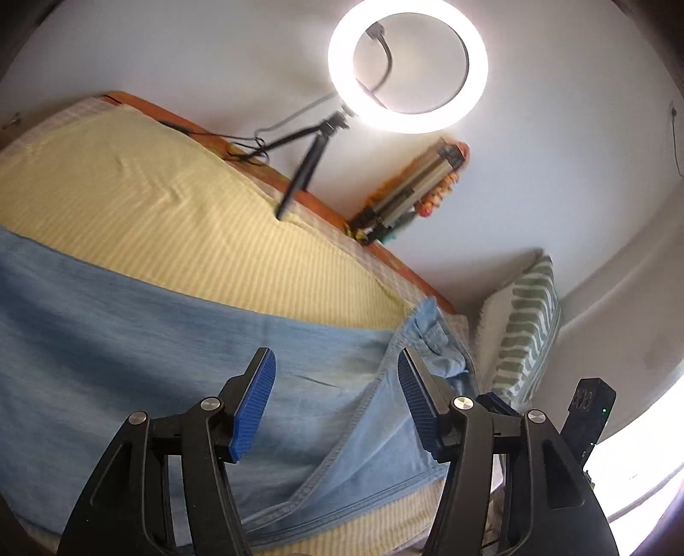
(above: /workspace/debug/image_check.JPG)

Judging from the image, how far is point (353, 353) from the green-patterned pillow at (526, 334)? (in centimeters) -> 67.9
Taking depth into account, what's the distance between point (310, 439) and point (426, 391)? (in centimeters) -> 19.1
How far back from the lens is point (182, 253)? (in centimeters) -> 25.2
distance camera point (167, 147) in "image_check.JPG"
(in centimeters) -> 30.4
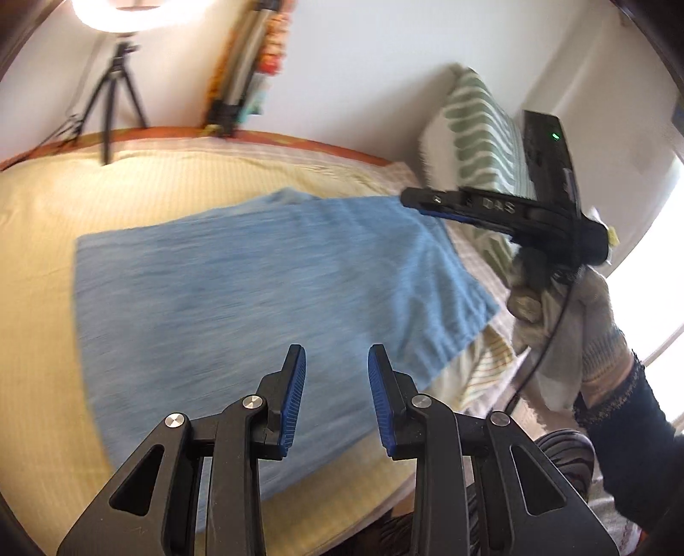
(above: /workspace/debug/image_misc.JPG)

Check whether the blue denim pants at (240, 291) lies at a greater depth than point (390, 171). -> No
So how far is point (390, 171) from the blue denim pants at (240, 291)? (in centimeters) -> 53.7
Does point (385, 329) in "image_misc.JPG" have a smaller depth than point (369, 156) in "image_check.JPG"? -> Yes
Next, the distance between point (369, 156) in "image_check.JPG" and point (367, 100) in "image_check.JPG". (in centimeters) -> 17.5
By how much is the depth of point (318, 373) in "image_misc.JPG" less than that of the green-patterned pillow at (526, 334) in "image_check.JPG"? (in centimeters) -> 46.3
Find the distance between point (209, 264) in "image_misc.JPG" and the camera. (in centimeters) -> 21.7
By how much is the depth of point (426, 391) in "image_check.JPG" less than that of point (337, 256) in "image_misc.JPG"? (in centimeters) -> 21.7
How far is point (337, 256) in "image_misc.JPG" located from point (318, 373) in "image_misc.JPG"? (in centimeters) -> 14.0
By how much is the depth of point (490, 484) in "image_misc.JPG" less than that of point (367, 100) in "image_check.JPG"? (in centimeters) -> 29.1
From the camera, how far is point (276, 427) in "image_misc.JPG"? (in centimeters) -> 7.0
